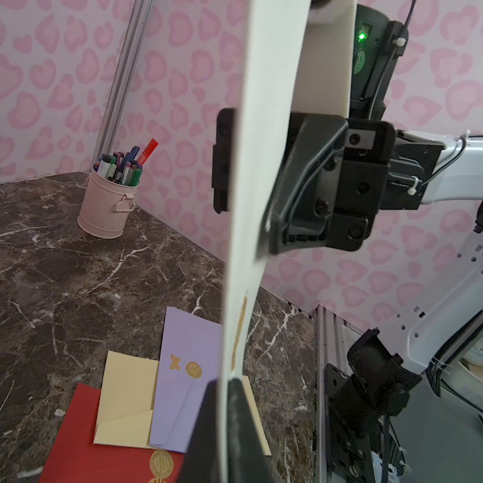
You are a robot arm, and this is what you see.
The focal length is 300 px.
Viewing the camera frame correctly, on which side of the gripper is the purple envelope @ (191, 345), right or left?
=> Left.
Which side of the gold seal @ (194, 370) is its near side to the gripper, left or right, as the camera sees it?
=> Right.
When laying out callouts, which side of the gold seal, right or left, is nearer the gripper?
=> Right.
